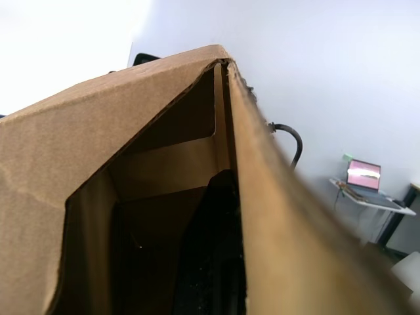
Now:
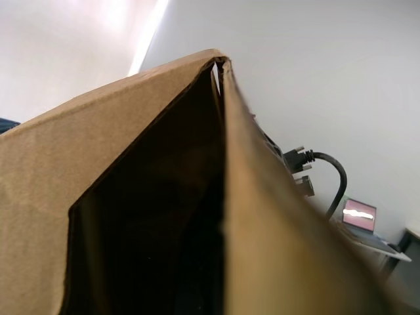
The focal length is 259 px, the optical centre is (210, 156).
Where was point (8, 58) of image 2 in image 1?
out of view
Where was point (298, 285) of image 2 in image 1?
on the gripper
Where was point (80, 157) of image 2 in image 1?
moved
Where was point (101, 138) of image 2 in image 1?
moved
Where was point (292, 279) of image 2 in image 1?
on the gripper
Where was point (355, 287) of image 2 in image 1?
on the gripper
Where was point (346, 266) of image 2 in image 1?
on the gripper
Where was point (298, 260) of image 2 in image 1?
on the gripper
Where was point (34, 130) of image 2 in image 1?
on the gripper
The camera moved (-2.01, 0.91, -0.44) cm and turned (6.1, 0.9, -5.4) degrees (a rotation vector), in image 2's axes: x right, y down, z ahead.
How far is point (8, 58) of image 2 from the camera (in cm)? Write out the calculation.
Match in image 1: out of view, so can't triangulate
Depth ≈ 105.5 cm
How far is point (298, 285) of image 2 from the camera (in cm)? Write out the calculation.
Match in image 1: it moves with the camera, so can't triangulate
Depth ≈ 3.2 cm
